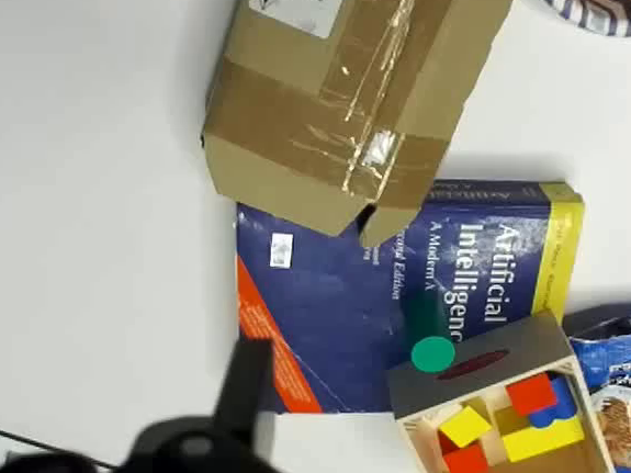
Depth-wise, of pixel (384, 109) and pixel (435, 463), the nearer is pixel (384, 109).
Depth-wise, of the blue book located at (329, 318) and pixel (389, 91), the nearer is pixel (389, 91).
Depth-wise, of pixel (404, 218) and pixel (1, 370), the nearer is pixel (404, 218).
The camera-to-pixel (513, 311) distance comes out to 0.59 metres.
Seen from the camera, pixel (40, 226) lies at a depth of 0.59 metres.
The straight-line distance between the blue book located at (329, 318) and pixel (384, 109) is 0.17 metres.
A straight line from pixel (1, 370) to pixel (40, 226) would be 0.14 metres long.
